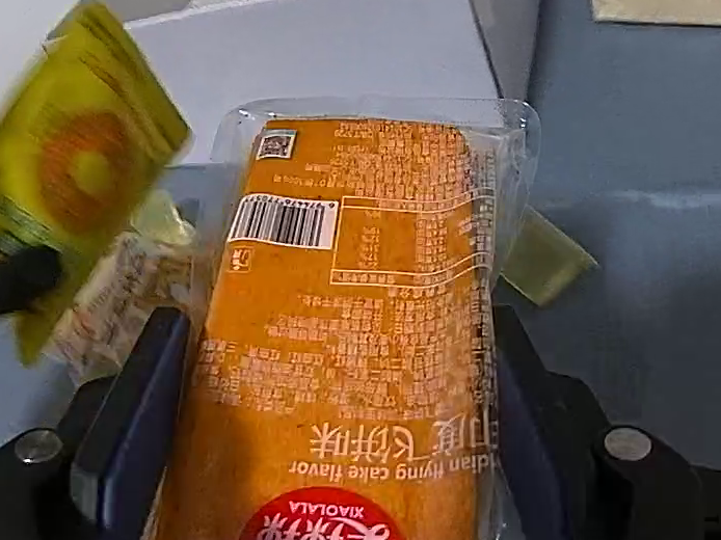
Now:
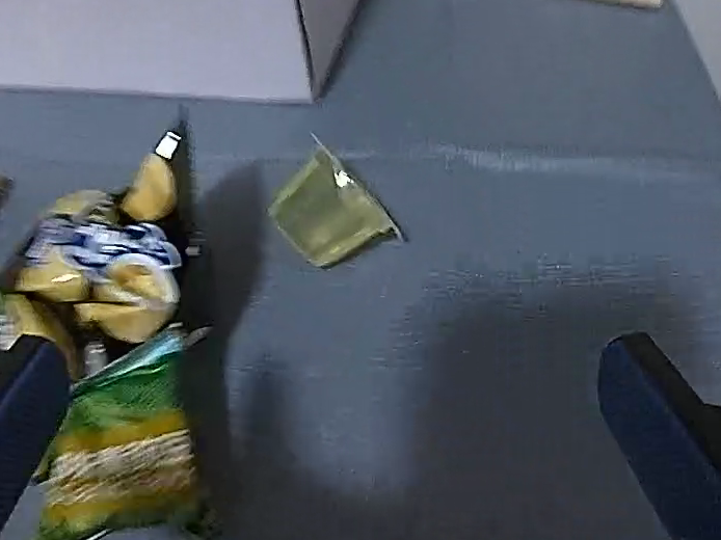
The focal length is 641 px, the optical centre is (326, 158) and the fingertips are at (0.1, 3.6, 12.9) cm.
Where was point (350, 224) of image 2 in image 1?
[561, 269]
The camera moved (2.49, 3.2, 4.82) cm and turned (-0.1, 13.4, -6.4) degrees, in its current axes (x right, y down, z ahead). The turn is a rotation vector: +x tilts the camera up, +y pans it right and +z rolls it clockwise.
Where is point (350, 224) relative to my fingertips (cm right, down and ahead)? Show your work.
Same point in image 1: (561, 269)
Lens distortion: too large to triangulate
Depth ~ 23.3 cm
Right of the camera = (x - centre x) * depth / focal length = (350 - 326) * 23.3 / 641 = 0.9 cm
Down from the camera = (y - centre y) * depth / focal length = (224 - 158) * 23.3 / 641 = 2.4 cm
Offset = (right, down, depth) - fingertips = (0.9, 2.4, 23.3) - (0.1, 3.6, 12.9) = (0.8, -1.2, 10.4) cm
Between the fingers? no
